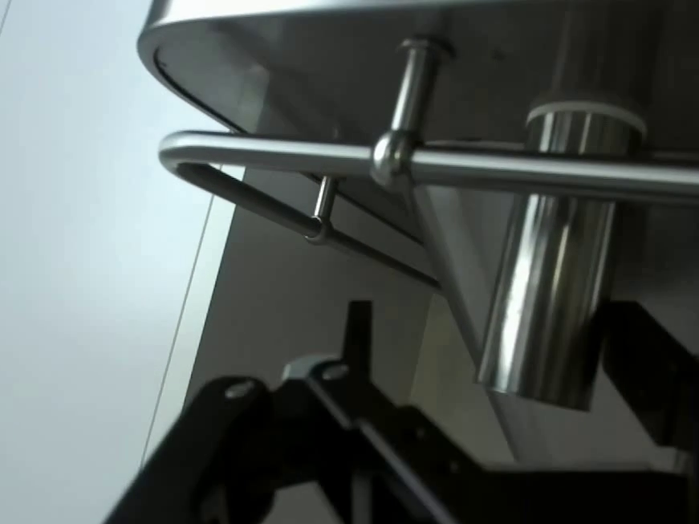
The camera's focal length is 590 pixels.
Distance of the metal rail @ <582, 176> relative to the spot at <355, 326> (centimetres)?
6.2cm

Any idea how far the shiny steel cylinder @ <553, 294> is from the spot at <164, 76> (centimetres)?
15.1cm

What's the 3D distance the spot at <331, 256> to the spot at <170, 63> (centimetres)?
23.8cm

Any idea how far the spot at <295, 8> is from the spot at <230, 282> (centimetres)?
22.4cm

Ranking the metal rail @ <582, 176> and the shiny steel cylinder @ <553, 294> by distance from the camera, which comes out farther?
the shiny steel cylinder

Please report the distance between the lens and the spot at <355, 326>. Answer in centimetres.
14.3cm

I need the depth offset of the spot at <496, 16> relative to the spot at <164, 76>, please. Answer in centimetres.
-8.4cm

